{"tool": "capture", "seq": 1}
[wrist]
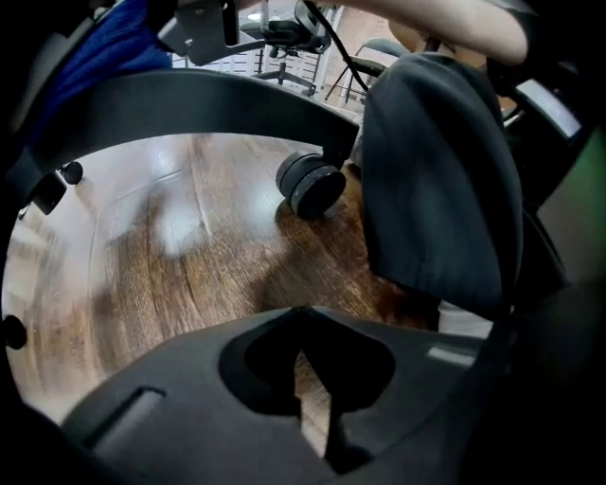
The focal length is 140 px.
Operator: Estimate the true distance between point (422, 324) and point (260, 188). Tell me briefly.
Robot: About 250 mm, straight-line.
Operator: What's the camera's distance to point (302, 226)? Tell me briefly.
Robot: 150 mm.
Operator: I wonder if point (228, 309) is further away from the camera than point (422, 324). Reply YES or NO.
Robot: NO
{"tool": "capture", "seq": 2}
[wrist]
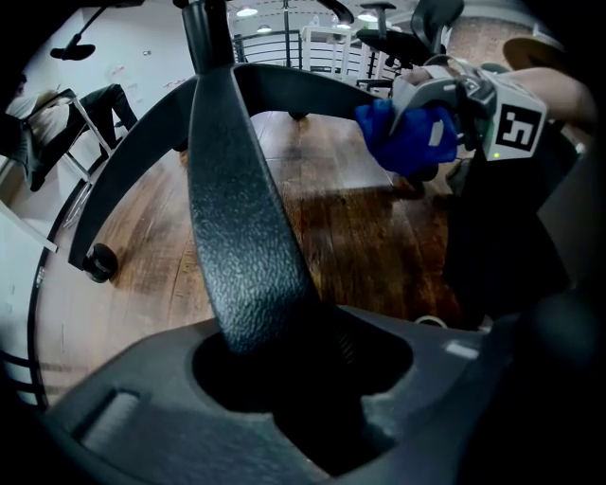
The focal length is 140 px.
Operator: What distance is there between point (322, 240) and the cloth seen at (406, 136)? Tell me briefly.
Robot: Straight line: 161 mm.
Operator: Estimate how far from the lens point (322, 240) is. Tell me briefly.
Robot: Looks like 173 mm.
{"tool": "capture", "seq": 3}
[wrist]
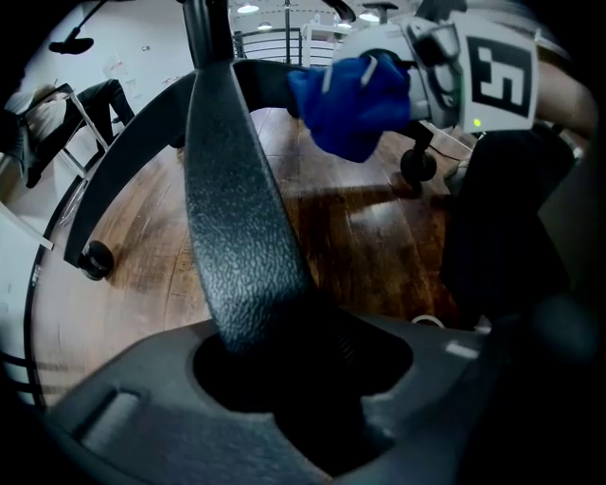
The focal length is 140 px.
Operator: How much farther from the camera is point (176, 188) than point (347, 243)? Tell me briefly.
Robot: by 47 mm
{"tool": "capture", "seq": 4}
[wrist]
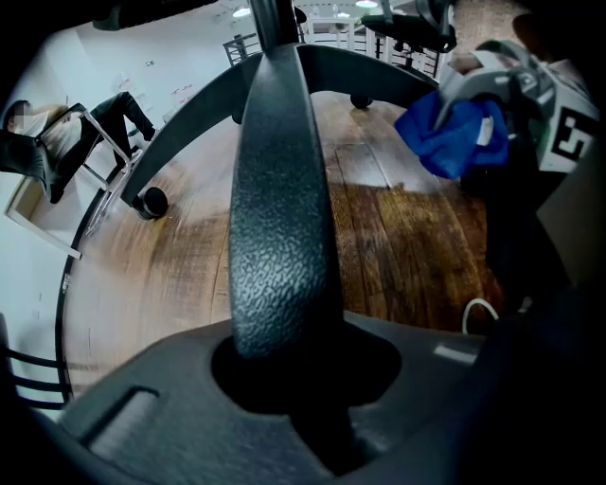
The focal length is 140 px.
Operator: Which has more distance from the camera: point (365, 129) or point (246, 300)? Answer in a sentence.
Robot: Point (365, 129) is further away.
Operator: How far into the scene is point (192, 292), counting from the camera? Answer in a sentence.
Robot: The camera is 150 mm from point (192, 292).
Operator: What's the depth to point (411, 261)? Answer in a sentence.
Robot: The depth is 131 mm.
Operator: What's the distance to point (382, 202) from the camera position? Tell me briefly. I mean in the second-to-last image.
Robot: Looks like 202 mm.
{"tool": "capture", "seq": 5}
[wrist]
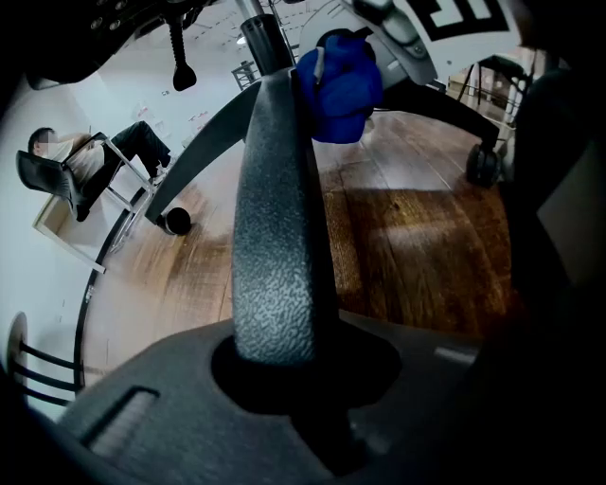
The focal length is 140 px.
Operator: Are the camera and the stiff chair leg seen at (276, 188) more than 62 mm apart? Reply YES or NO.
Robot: YES
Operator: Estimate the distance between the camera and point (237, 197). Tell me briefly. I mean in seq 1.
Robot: 153 mm.
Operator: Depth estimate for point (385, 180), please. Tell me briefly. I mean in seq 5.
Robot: Roughly 189 mm.
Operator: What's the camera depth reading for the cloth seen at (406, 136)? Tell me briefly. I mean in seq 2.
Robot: Estimated at 121 mm.
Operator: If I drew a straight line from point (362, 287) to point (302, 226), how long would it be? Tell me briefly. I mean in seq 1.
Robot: ~86 mm
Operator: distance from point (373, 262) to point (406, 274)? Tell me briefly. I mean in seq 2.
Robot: About 47 mm, straight-line.
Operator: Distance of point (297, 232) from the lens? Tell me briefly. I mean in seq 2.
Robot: 179 mm, roughly.
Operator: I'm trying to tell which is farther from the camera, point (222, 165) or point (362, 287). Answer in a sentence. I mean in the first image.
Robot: Point (222, 165) is the farther one.
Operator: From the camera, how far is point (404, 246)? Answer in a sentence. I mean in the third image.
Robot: The depth is 168 mm.
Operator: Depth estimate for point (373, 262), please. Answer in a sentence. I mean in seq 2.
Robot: I'd say 158 mm.
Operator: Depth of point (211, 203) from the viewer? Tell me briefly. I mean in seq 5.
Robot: Maybe 301 mm.
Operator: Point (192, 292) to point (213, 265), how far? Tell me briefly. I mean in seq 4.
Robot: ~45 mm
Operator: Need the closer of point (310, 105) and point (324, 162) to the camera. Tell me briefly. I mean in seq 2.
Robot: Point (310, 105), by the look of it.
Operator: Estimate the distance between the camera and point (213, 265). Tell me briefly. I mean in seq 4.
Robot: 162 mm from the camera.
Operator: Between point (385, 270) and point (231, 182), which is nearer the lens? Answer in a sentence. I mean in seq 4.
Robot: Pretty sure it's point (385, 270).
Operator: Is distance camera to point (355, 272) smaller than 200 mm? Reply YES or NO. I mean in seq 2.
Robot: YES
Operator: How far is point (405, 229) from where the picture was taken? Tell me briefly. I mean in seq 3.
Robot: 180 mm, roughly.
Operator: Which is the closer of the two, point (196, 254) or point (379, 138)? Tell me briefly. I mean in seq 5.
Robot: Point (196, 254).
